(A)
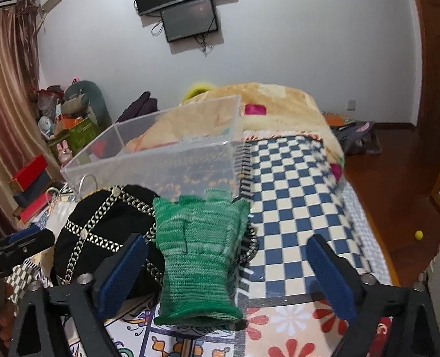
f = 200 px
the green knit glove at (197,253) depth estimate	12.9 centimetres
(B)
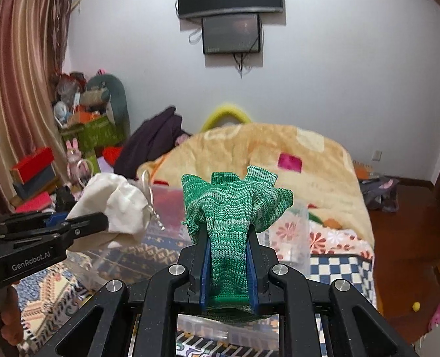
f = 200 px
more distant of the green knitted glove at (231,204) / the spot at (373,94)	the spot at (373,94)
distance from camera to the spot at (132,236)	18.2 centimetres
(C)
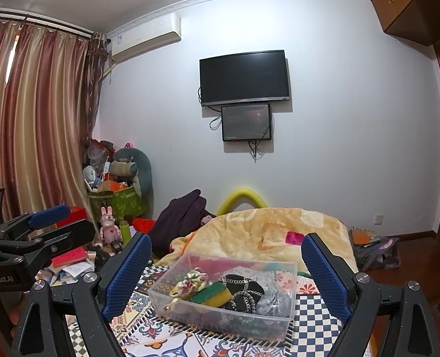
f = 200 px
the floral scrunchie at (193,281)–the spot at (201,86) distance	162.1 centimetres
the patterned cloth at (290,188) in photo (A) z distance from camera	21.7 centimetres
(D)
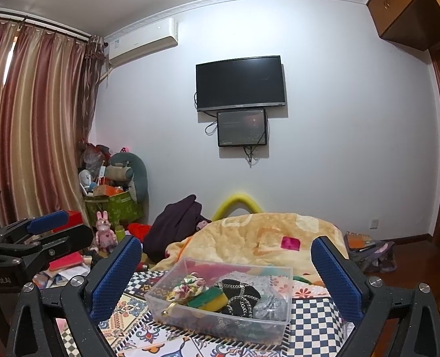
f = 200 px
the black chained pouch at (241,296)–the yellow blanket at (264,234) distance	57.3 centimetres
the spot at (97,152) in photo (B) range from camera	118.2 centimetres
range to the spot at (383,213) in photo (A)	82.2 centimetres
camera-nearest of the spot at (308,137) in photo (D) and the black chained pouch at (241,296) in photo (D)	the black chained pouch at (241,296) in photo (D)
